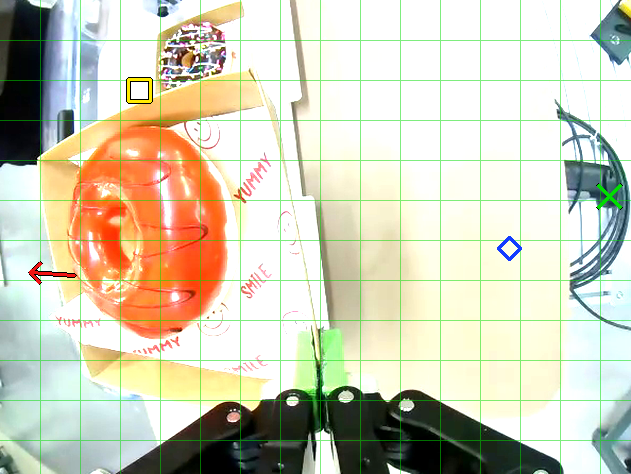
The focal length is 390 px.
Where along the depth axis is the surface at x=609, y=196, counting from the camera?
383 mm

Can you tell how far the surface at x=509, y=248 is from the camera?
341 mm

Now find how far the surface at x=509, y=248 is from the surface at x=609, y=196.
198 mm

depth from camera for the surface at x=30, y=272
2165 mm

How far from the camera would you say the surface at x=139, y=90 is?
453 mm

